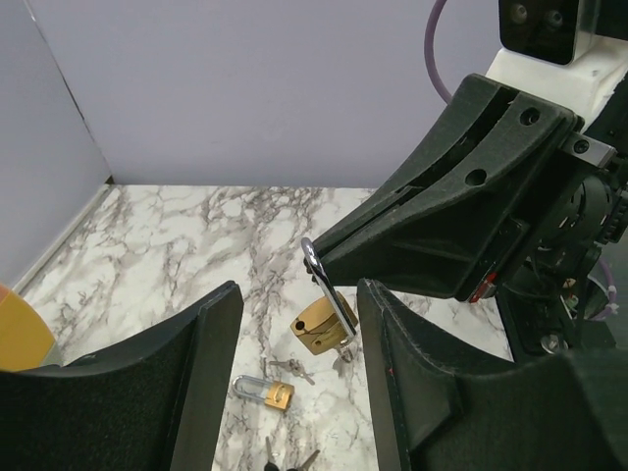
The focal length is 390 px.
Prompt: In terms of distance to the camera, which is greater: the raised padlock at (322, 329) or point (153, 216)?
a. point (153, 216)
b. the raised padlock at (322, 329)
Response: a

Prompt: In terms of distance to the camera, which is greater: point (317, 382) or point (168, 259)?
a. point (317, 382)
b. point (168, 259)
Response: b

Prompt: In terms of distance to the camera, which is greater: point (11, 188) or point (513, 195)?
a. point (11, 188)
b. point (513, 195)
Response: a

Prompt: In terms of distance to the camera, which is greater: point (70, 96) or point (417, 42)?
a. point (70, 96)
b. point (417, 42)
Response: a

Prompt: Between point (153, 216) and the raised padlock at (322, 329), how far is it?
a. 0.180 m
b. 0.096 m
c. 0.625 m
d. 0.335 m
Response: c

Prompt: Q: distance between point (317, 382) and point (417, 42)?
a. 0.102 m
b. 0.535 m
c. 0.178 m
d. 0.308 m
Response: b

